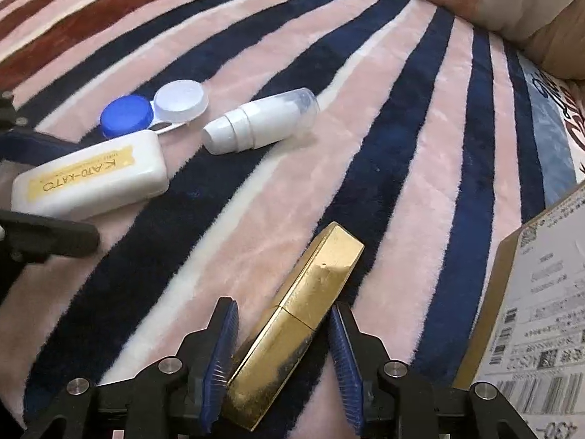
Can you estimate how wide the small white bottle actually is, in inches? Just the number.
1.0
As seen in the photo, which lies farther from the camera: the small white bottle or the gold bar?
small white bottle
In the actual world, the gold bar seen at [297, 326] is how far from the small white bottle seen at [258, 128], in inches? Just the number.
3.8
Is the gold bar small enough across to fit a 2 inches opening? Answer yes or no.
Yes.
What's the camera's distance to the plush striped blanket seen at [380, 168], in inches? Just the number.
6.7
